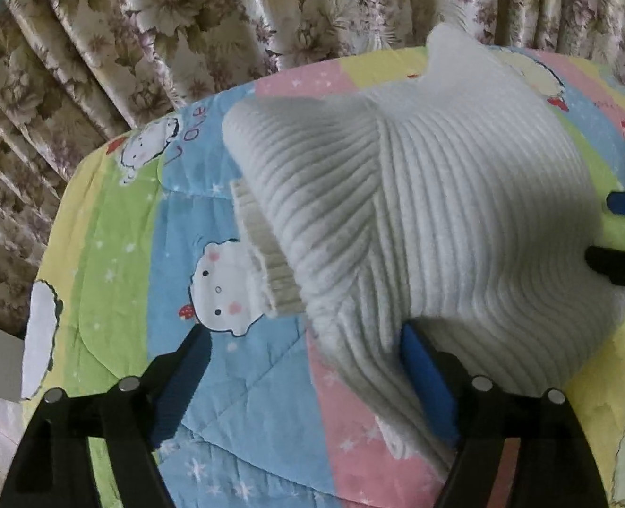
<question>which one closer to camera, the spot at column 450, row 30 or the spot at column 191, row 90?</question>
<answer>spot at column 450, row 30</answer>
<question>which one closer to camera, the spot at column 456, row 225 or the spot at column 106, row 304?</question>
<answer>spot at column 456, row 225</answer>
<question>which one closer to camera, the spot at column 377, row 51 or the spot at column 464, row 330?</question>
<answer>spot at column 464, row 330</answer>
<question>Judging from the image, how far is the spot at column 106, row 304 from the spot at column 191, row 90, in millimetres? Roughly is fine. Digits only.</question>
<answer>436</answer>
<question>How far into the scene is the spot at column 355, row 79, counting from the camera, in millimetres? Roughly is fine. Digits only.</question>
<answer>286</answer>
